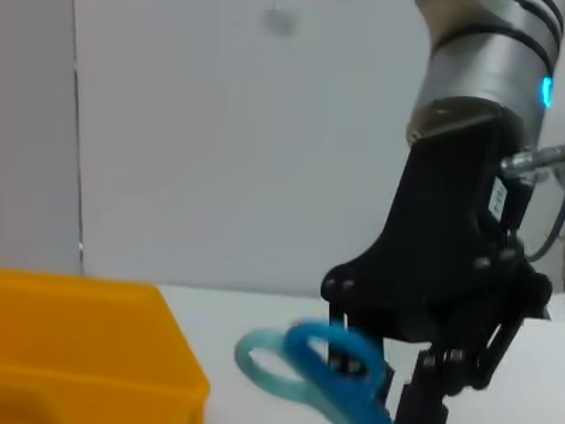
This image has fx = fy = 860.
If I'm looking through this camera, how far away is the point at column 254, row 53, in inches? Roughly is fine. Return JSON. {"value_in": 32}
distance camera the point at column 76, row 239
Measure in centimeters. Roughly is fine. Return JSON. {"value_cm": 88}
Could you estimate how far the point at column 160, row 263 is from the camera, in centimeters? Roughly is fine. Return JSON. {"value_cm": 88}
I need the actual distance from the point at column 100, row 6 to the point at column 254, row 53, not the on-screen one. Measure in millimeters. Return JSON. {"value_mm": 152}
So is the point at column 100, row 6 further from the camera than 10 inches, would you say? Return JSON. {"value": true}
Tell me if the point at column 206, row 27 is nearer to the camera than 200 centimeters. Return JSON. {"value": true}
